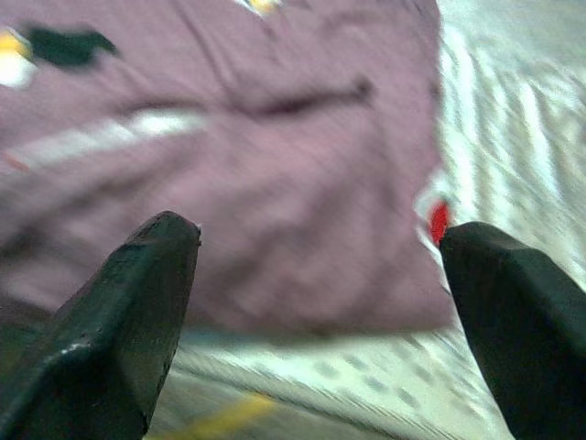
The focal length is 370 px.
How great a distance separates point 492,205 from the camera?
1.126 feet

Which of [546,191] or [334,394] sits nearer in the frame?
[334,394]

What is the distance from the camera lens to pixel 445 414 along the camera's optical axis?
21.4cm

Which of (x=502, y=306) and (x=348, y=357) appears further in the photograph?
(x=348, y=357)

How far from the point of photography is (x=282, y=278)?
0.646 feet

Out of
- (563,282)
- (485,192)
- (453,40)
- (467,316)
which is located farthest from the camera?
(453,40)

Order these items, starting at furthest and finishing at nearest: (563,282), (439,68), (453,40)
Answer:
1. (453,40)
2. (439,68)
3. (563,282)

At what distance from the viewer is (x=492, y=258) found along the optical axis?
0.08 m

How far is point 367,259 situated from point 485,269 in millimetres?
143

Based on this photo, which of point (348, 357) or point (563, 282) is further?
point (348, 357)

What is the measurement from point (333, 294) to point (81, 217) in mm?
134

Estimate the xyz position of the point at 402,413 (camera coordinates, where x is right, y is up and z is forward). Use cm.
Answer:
(6.2, -11.1, 21.2)

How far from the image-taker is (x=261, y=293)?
0.19 metres

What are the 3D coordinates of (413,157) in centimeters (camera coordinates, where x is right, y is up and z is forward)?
(10.3, 5.0, 31.9)

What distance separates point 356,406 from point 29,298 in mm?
176

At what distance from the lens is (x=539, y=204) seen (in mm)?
355

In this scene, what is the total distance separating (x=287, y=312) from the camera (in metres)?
0.20

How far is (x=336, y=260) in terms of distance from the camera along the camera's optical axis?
213 mm

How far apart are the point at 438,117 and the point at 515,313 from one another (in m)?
0.33

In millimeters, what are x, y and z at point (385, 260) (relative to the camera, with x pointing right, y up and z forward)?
(56, -27, 228)

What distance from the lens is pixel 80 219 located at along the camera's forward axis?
17.9 cm

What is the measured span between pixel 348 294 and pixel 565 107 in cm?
48.6

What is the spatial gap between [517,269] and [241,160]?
0.17 m
